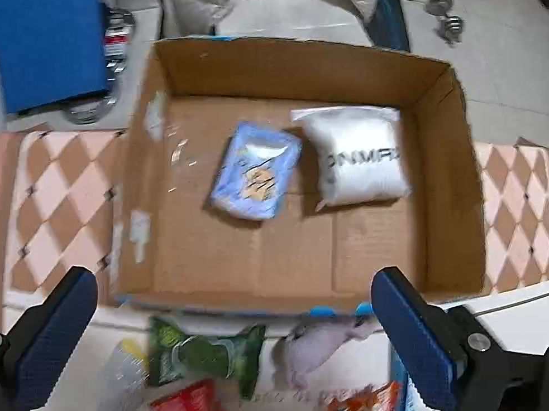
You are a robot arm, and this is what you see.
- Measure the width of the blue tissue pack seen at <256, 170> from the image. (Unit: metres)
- roughly 0.074 metres
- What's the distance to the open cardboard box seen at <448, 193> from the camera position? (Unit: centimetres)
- roughly 32.2 centimetres
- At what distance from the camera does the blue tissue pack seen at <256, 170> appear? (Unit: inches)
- roughly 14.4 inches
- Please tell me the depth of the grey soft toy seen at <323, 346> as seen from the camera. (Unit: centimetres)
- roughly 30.6 centimetres
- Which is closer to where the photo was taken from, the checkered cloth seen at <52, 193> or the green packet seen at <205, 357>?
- the green packet
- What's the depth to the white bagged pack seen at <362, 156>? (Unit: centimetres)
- roughly 34.0 centimetres
